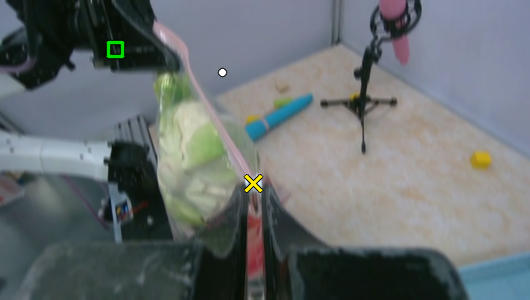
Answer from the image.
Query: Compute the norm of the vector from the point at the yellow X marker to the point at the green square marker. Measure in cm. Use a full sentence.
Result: Measured in 3D, the distance from the point at the yellow X marker to the point at the green square marker is 26.8 centimetres.
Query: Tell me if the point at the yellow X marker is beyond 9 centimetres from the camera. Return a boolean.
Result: true
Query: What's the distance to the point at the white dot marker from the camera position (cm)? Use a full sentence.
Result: The point at the white dot marker appears at a camera distance of 88.7 centimetres.
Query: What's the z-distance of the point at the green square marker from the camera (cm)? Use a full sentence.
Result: From the viewpoint of this photo, the point at the green square marker is 30.4 centimetres away.
